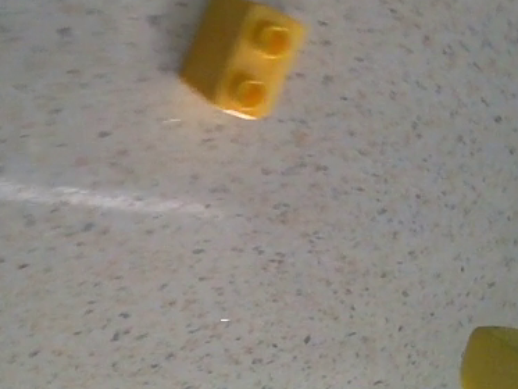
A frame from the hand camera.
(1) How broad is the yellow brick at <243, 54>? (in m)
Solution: 0.033 m
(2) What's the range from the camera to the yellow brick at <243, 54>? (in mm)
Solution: 152 mm
